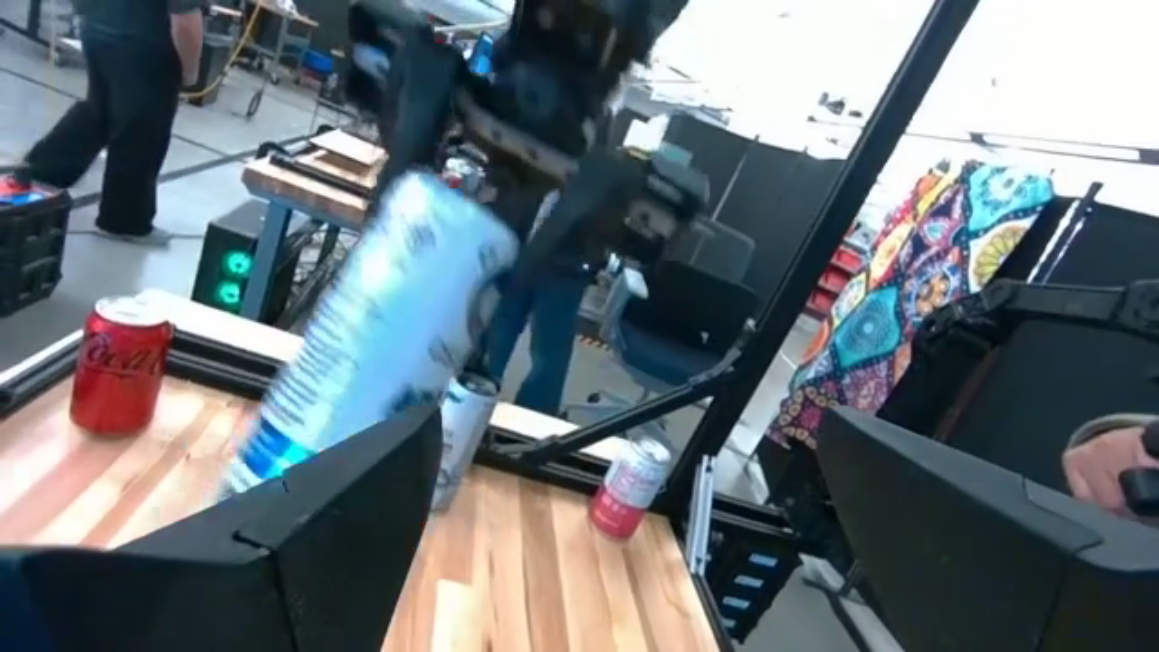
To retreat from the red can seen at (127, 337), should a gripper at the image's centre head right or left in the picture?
Right
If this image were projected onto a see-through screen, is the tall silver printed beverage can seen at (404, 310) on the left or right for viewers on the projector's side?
Left
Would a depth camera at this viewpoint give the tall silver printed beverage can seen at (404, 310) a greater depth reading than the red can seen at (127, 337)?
No
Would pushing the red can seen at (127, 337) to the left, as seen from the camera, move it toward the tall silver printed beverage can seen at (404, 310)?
No
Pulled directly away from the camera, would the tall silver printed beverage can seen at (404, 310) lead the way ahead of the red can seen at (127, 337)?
No
